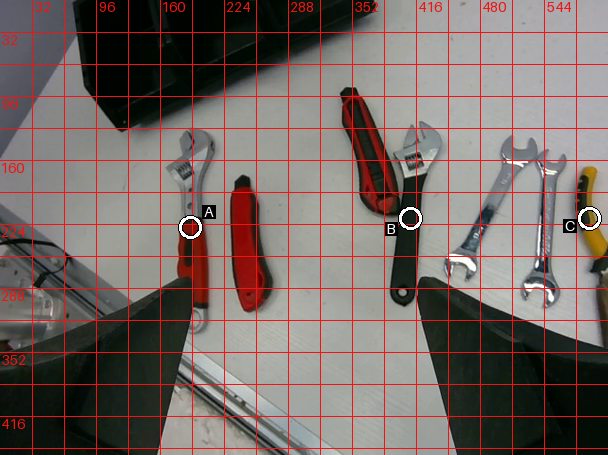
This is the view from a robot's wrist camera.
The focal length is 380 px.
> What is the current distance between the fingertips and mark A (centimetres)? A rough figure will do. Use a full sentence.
The gap from the gripper tips to mark A is around 32 centimeters.
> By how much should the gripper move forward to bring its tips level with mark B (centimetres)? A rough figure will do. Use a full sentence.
Only counting the approach direction, mark B is forward of the fingertip plane by 18 centimeters.
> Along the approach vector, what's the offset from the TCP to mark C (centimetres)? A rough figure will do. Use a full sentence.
The axial distance from the jaws to mark C is 14 centimeters.
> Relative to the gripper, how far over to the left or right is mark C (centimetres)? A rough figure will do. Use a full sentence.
For the fingers to line up with mark C, the hand should shift 25 centimeters to the right.
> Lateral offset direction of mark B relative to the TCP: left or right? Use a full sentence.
Aligning the TCP with mark B requires a shift to the right.
